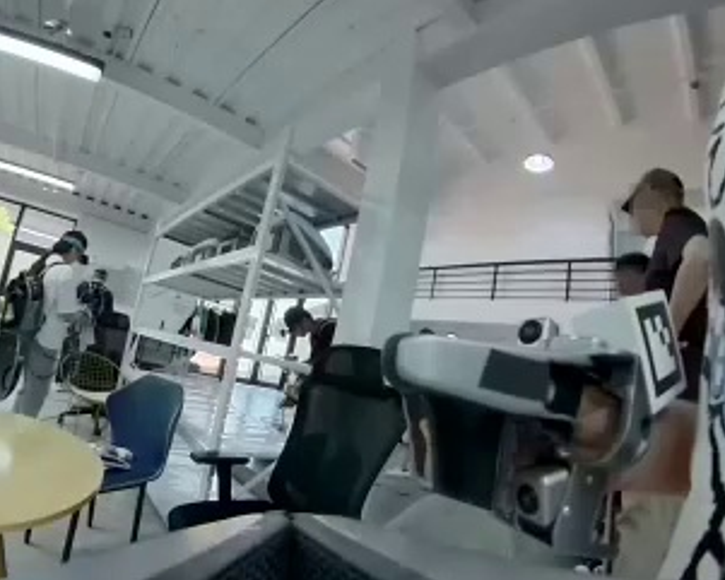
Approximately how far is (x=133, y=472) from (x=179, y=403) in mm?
372

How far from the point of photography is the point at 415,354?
0.561 feet

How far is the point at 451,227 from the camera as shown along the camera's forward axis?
28.172 feet

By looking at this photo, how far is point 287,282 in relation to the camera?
6.285 feet

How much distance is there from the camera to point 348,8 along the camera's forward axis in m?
1.860

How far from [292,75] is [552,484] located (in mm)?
2837

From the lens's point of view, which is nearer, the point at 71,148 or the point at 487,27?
the point at 487,27

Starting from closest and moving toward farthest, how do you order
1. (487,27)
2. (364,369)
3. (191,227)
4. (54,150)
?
(364,369) → (487,27) → (191,227) → (54,150)

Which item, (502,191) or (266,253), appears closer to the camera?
(266,253)

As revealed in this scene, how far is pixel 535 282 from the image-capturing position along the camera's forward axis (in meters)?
7.388

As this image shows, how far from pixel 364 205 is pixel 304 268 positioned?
43.8cm

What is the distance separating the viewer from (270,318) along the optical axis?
772.0 centimetres

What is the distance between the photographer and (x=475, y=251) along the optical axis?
8160 millimetres

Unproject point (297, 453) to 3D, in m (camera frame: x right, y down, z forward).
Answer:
(-0.244, 0.654, 1.339)

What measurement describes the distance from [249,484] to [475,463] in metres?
1.487

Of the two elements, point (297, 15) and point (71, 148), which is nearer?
point (297, 15)

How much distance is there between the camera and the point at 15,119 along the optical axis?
270.1cm

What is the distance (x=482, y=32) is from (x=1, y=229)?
613.9cm

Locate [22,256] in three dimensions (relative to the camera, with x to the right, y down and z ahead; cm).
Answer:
(-489.3, -66.2, 393.1)

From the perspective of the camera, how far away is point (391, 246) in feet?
5.415

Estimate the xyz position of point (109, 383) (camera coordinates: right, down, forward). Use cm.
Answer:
(-214.9, 78.0, 255.7)

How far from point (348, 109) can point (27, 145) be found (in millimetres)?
3666

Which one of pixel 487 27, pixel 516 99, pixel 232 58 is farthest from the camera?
pixel 516 99
